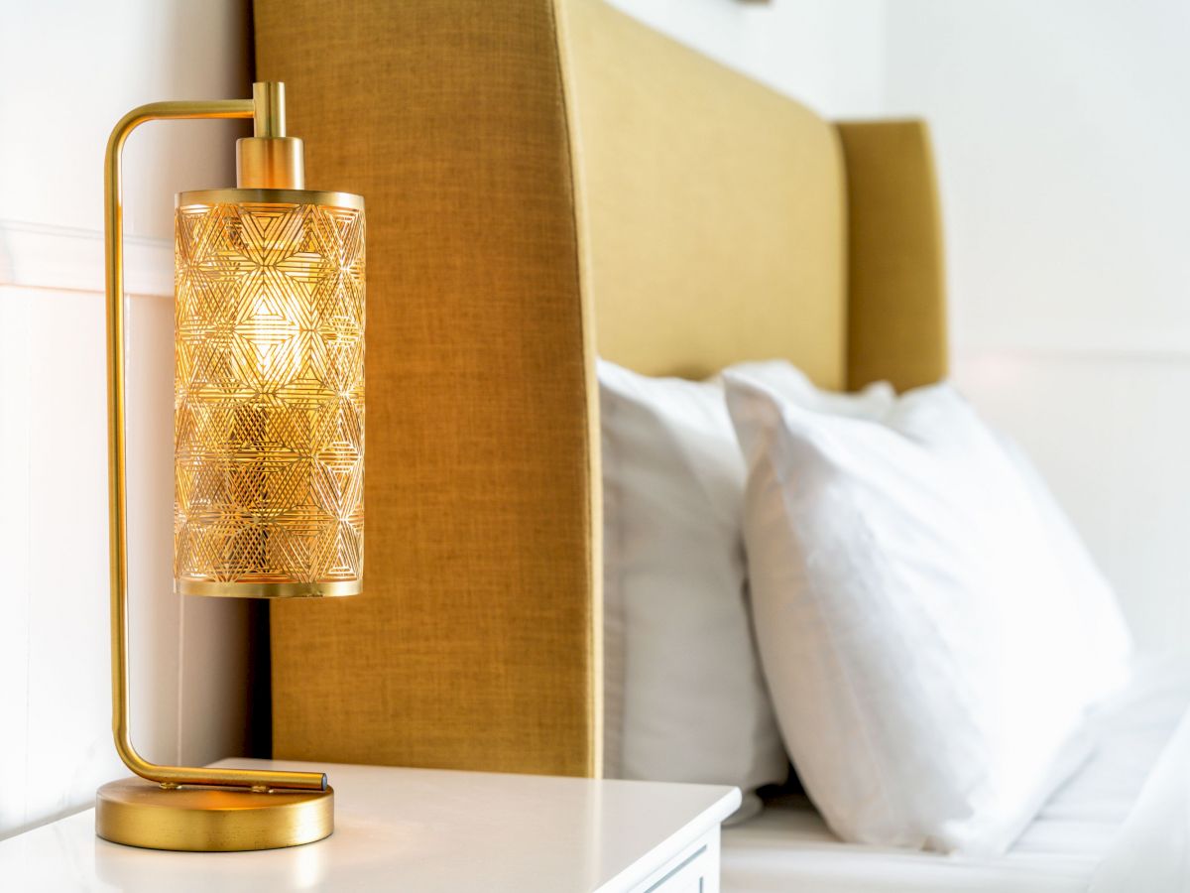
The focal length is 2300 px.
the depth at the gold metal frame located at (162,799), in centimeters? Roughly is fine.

149

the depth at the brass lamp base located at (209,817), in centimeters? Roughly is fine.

146

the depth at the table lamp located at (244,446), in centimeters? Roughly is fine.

146

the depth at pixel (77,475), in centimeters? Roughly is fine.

165

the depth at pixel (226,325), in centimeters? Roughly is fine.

146

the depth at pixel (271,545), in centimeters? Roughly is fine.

145

